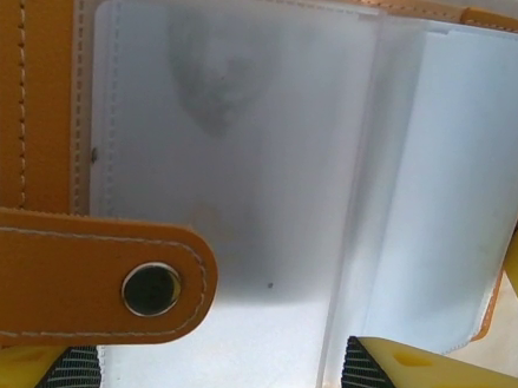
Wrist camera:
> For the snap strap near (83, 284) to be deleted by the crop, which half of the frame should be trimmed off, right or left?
left
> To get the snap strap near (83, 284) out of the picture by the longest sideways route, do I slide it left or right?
right
